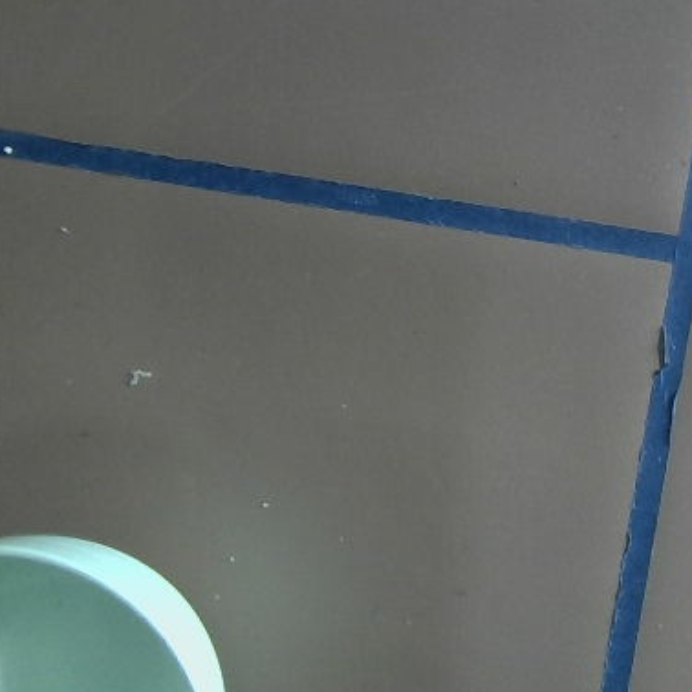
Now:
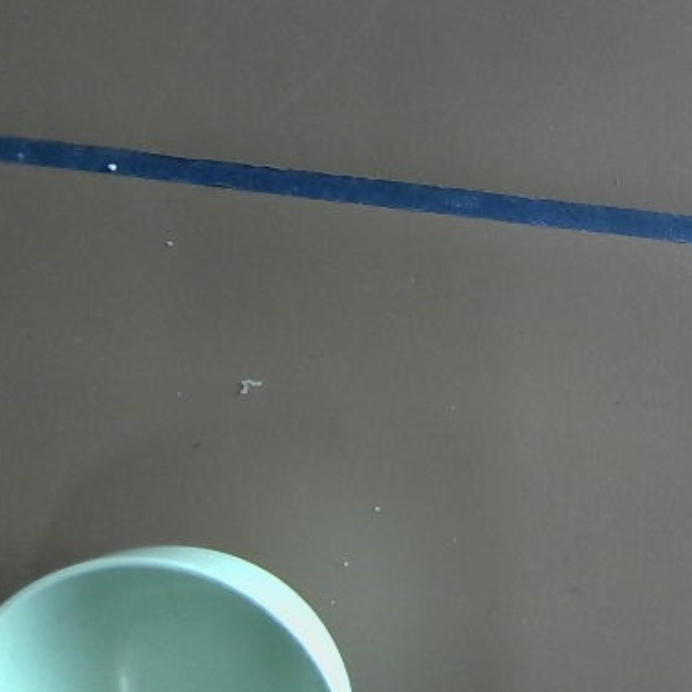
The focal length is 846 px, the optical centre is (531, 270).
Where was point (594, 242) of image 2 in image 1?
[491, 244]
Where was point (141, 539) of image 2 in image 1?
[26, 526]
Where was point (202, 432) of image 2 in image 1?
[90, 422]
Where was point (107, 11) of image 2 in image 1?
out of view
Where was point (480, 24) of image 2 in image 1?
[384, 20]
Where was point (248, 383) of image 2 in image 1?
[138, 374]
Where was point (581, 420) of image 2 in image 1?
[472, 422]
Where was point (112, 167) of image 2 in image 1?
[8, 150]
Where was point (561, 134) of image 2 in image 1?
[461, 134]
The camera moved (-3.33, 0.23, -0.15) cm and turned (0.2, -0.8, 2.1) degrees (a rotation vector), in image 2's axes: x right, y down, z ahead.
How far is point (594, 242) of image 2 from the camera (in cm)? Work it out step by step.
Match in image 1: (491, 244)
Lens distortion: small
Without the rotation = (491, 244) rotated by (-0.2, 0.8, -2.1) degrees = (502, 248)
Parallax in x = 502 − 594 = -92 px
Pixels from centre = 502 − 531 = -29 px
Depth = (focal length × move right − pixels from centre × move ahead) ÷ parallax = (846 × (-3.33) − (-29) × (-0.15)) ÷ (-92) = (-2817.18 − 4.35) ÷ (-92) = -2821.53 ÷ (-92) = 30.7 cm
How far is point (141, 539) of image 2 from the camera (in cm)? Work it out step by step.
Match in image 1: (26, 526)
Lens distortion: small
Without the rotation = (26, 526) rotated by (-0.2, 0.8, -2.1) degrees = (51, 545)
Parallax in x = 51 − 141 = -90 px
Pixels from centre = 51 − 531 = -480 px
Depth = (focal length × move right − pixels from centre × move ahead) ÷ parallax = (846 × (-3.33) − (-480) × (-0.15)) ÷ (-90) = (-2817.18 − 72) ÷ (-90) = -2889.18 ÷ (-90) = 32.1 cm
